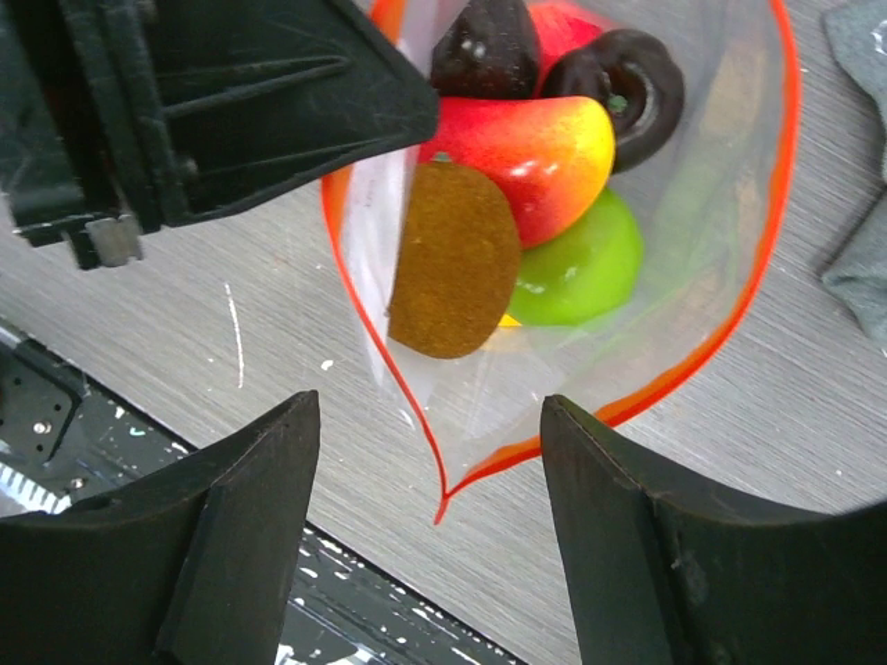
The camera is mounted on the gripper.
lateral delta fingertips to the red fruit @ (546, 151)
Use inches.

Maybe 1.7 in right.

How far ahead of your fingertips is the red fruit @ (546, 151), counting only the way the gripper faces? Use inches.

4.0 in or so.

